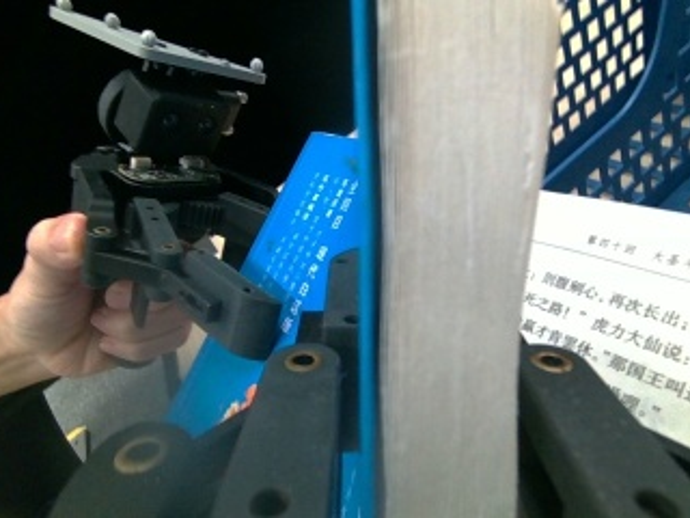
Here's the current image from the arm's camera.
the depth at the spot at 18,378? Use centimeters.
It's 27.8 centimeters away.
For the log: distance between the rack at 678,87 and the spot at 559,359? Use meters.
About 0.244 meters.
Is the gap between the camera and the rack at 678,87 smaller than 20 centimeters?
No.
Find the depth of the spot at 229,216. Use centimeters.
I'd say 22.9 centimeters.
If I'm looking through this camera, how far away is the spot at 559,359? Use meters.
I'd estimate 0.077 meters.
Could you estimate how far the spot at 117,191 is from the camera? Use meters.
The spot at 117,191 sits about 0.208 meters away.
